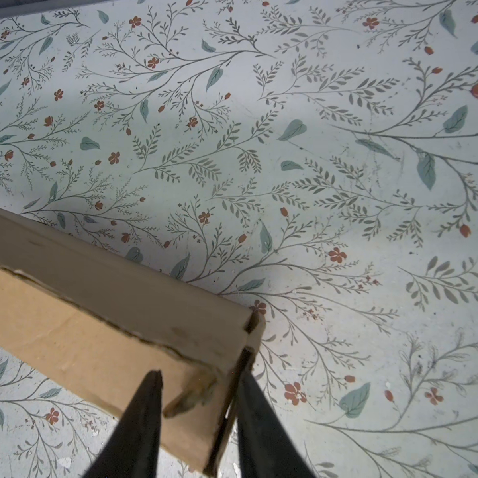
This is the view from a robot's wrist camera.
### Please report the distance between the fingertips and the cardboard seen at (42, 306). In millimeters, please.
about 89 mm

